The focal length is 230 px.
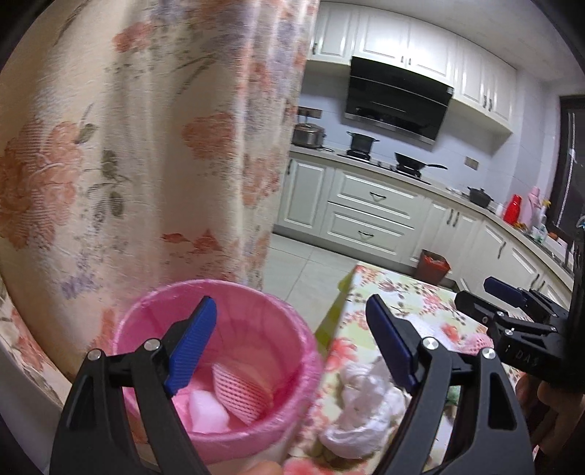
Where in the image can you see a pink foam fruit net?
(240,393)

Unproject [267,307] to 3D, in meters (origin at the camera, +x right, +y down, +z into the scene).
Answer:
(-0.034, 0.094, 0.310)

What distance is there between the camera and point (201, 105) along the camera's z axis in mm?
225

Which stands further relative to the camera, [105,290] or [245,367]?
[245,367]

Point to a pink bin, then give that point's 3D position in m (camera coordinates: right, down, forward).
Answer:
(219, 369), at (-0.120, 0.218, 0.323)

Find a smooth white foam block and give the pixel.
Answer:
[208, 413]

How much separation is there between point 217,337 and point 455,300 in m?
0.364

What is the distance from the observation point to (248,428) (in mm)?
147

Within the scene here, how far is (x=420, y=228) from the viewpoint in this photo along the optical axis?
156.9 cm

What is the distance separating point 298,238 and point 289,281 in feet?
1.936

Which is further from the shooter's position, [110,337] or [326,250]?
[326,250]

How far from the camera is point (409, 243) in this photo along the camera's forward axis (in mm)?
1640

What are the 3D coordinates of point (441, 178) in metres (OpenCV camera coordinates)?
(1.471, -0.610, 1.793)

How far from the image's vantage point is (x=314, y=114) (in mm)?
1976

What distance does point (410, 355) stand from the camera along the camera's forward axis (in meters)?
0.072

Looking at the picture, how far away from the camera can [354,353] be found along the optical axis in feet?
1.074

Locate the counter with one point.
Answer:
(410, 303)

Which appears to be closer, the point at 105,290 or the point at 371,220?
the point at 105,290

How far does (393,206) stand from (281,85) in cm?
143.3

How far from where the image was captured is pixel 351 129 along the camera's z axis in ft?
6.314

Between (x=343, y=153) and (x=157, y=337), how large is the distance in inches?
71.65
